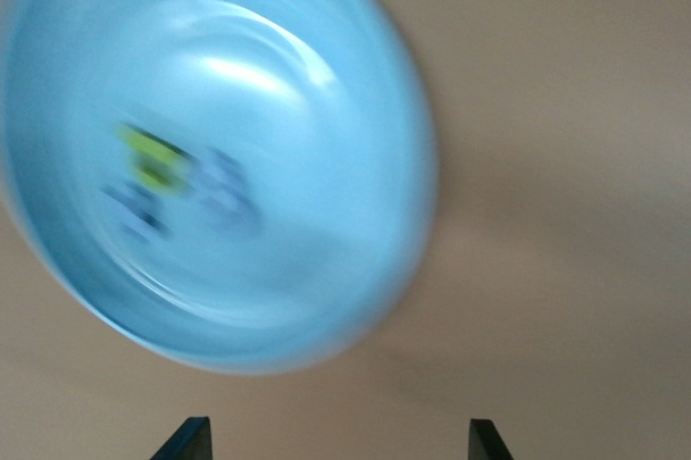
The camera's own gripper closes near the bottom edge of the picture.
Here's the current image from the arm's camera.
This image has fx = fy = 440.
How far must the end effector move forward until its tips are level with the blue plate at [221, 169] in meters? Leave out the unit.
0.06
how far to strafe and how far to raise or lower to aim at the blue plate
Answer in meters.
left: 0.06, up: 0.11
